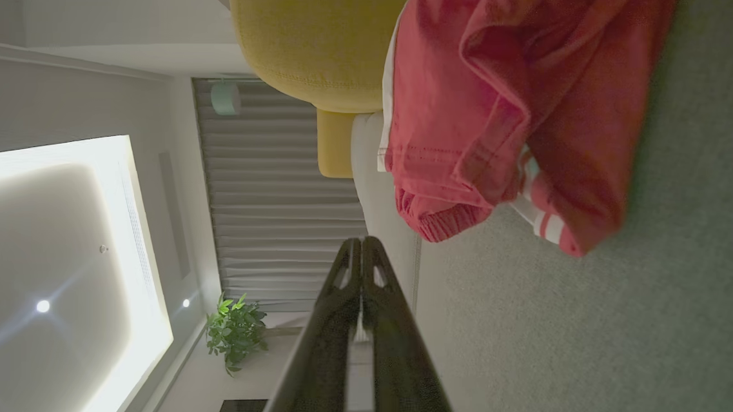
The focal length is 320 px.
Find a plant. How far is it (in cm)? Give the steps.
Location: (236, 326)
Edge pixels: (209, 348), (259, 311)
Size in pixels = √((259 - 209)² + (348 - 311)²) = 62 px
Real size ≈ 70.0 cm
Depth = focal length · real size / size in pixels = 320 · 70.0 / 62 = 361.3 cm
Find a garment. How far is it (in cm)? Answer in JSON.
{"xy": [528, 39], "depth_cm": 12.7}
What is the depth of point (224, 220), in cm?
404.4
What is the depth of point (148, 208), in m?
3.194
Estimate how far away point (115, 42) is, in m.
1.628
